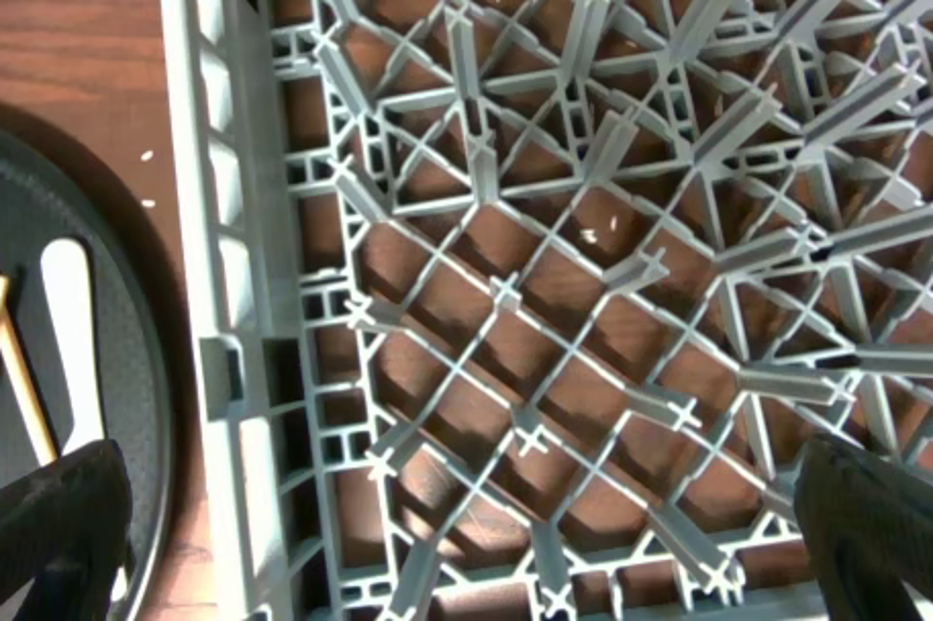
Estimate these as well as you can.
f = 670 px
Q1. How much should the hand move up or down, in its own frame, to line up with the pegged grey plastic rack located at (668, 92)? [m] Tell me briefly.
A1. Should be 0.007 m up.

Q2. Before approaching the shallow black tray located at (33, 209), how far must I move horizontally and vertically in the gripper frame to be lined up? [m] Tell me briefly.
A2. Go 0.223 m left and 0.051 m down.

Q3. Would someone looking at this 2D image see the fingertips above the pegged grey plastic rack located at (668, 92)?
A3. No.

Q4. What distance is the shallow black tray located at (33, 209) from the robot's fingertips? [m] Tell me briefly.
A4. I'd put it at 0.336 m.

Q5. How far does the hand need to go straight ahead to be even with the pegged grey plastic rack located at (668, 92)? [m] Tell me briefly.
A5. I'd say 0.254 m.

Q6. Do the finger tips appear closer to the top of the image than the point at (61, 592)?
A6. Yes.

